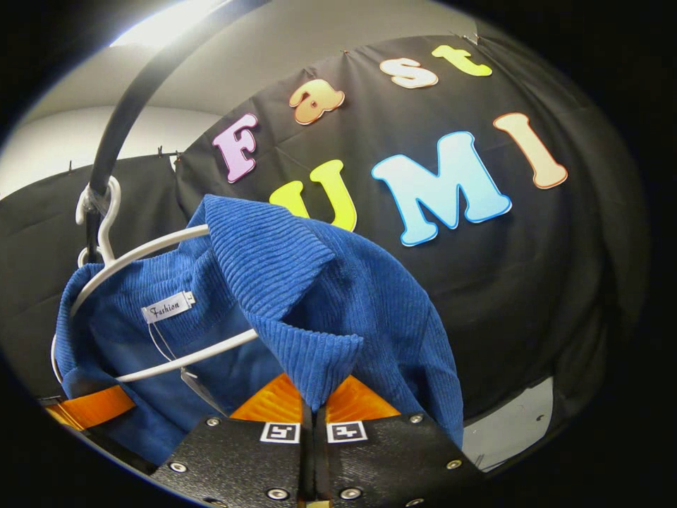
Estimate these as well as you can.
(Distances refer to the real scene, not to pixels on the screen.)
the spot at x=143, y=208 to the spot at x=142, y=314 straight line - 133cm
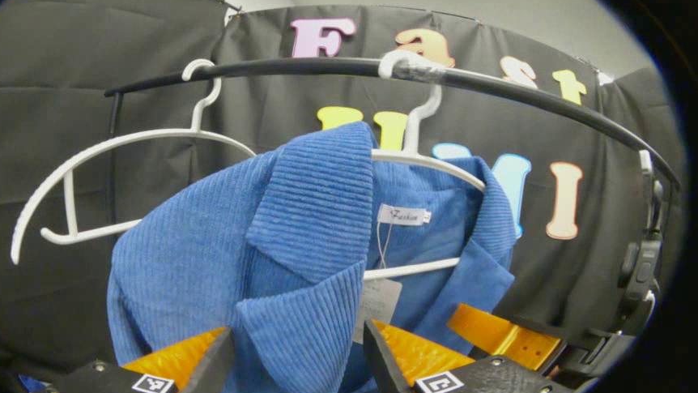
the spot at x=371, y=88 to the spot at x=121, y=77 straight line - 94cm
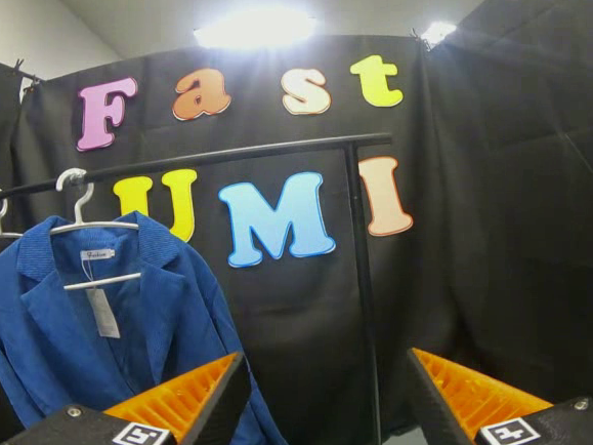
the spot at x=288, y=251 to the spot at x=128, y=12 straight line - 258cm
